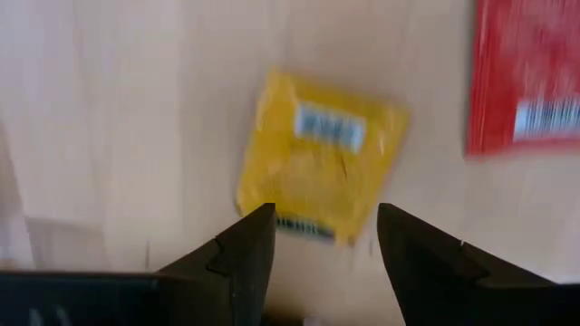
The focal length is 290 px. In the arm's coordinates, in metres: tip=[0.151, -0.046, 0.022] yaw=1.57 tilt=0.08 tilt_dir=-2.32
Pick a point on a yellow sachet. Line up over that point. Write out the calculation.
Yellow sachet: at (317, 167)
Where the gripper would land: (318, 182)
Offset right in the image ≈ 0.000 m
Offset up in the image ≈ 0.008 m
Image right, in the arm's axes = (cos(yaw), sin(yaw)) = (cos(1.57), sin(1.57)) = (0.001, 1.000)
Image up, in the arm's axes = (-sin(yaw), cos(yaw)) = (-1.000, 0.001)
Move = offset right × image right + offset up × image up = 0.000 × (0.001, 1.000) + 0.008 × (-1.000, 0.001) = (-0.008, 0.000) m
New position = tip + move = (0.151, -0.046) + (-0.008, 0.000) = (0.143, -0.046) m
Distance to move = √((-0.008)² + 0.000²) = 0.008 m
Lined up to begin with (within 0.02 m)? 0.008 < 0.02, so yes
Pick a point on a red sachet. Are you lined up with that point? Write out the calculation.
Red sachet: at (530, 72)
Where the gripper would land: (318, 182)
Offset right in the image ≈ 0.090 m
Offset up in the image ≈ 0.051 m
Image right, in the arm's axes = (cos(yaw), sin(yaw)) = (cos(1.57), sin(1.57)) = (0.001, 1.000)
Image up, in the arm's axes = (-sin(yaw), cos(yaw)) = (-1.000, 0.001)
Move = offset right × image right + offset up × image up = 0.090 × (0.001, 1.000) + 0.051 × (-1.000, 0.001) = (-0.051, 0.090) m
New position = tip + move = (0.151, -0.046) + (-0.051, 0.090) = (0.100, 0.044) m
Distance to move = √((-0.051)² + 0.090²) = 0.103 m
Lined up (within 0.02 m)? 0.103 ≥ 0.02, so no
